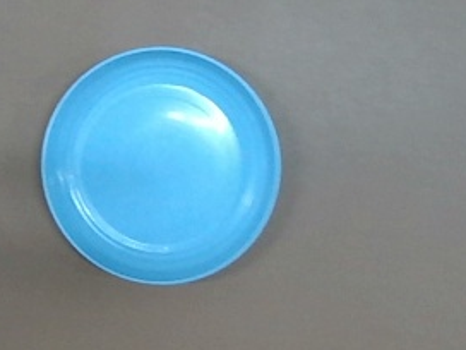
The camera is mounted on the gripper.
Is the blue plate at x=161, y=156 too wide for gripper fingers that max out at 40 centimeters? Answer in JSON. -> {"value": false}
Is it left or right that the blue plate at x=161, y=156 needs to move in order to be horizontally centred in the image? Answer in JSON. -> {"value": "right"}
